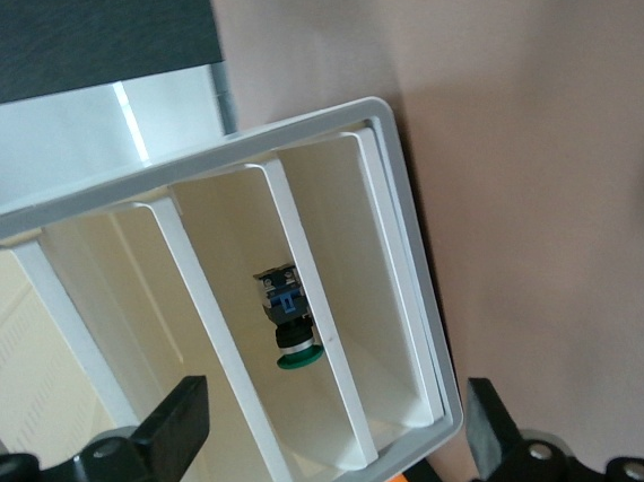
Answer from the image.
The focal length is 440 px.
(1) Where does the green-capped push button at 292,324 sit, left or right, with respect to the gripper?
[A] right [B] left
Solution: [B] left
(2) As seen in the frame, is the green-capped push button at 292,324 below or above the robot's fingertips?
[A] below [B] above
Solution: [B] above
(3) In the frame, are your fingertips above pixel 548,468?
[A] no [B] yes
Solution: [B] yes
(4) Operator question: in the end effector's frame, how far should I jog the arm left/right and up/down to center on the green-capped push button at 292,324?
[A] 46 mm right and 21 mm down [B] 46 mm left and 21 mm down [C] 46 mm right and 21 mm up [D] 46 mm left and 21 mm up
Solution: [B] 46 mm left and 21 mm down
